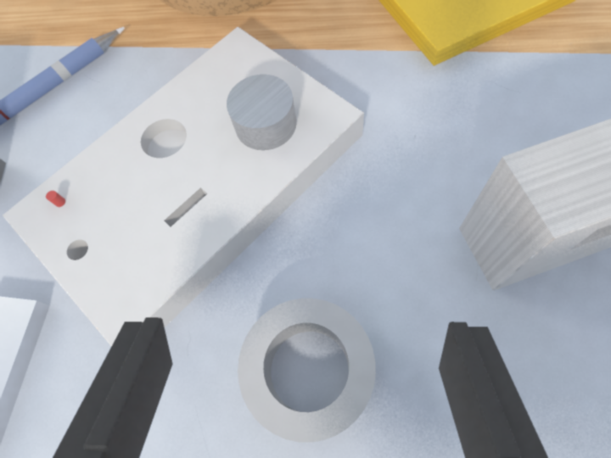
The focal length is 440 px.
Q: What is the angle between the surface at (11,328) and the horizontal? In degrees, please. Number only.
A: 0
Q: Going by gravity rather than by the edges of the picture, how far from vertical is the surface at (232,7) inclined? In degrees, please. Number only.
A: 20
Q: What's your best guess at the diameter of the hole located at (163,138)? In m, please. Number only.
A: 0.02
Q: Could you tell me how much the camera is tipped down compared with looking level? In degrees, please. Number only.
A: 66
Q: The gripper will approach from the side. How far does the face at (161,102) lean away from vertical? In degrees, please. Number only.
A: 90
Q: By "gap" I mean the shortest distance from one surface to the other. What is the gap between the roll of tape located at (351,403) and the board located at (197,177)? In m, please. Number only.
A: 0.03
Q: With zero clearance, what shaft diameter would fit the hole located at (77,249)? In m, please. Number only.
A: 0.01
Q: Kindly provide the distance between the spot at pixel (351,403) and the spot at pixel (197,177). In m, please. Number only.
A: 0.12
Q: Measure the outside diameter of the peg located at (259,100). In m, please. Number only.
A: 0.03
